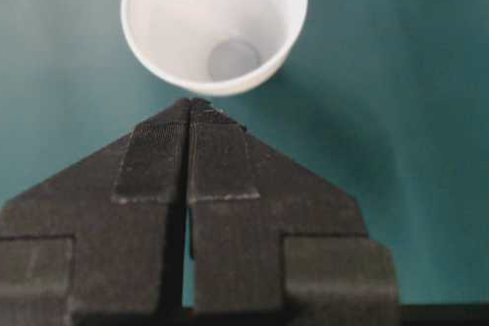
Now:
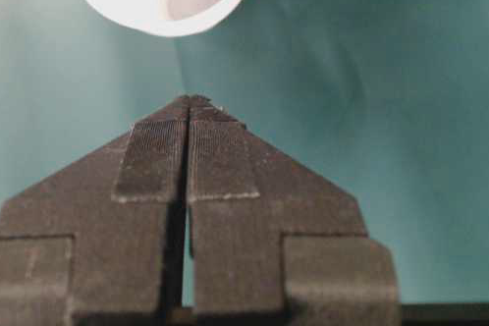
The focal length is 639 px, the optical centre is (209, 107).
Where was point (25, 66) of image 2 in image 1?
[67, 118]
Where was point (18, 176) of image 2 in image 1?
hidden
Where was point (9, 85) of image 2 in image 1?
[50, 136]
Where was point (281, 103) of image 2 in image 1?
[314, 167]
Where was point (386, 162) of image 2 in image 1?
[416, 231]
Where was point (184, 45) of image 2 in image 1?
[221, 106]
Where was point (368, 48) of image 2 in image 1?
[401, 118]
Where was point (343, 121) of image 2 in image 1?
[374, 188]
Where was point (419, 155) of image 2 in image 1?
[450, 226]
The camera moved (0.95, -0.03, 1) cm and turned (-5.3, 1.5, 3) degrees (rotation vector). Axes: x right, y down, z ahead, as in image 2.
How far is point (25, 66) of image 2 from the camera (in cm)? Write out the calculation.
Same point in image 1: (67, 118)
Lens distortion: small
With the camera's turn undone = (67, 118) rotated by (5.3, -1.5, -3) degrees = (48, 67)
Shift in x = 48 − 25 = 23 px
Pixels from centre = 48 − 209 = -161 px
Depth = (focal length × move right − pixels from centre × move ahead) ÷ shift = (639 × 0.95 − (-161) × 1) ÷ 23 = (607.05 − (-161)) ÷ 23 = 768.05 ÷ 23 = 33.4 cm
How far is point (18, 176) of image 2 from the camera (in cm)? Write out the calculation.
Same point in image 1: hidden, so can't triangulate
Estimated depth ≈ 32.1 cm
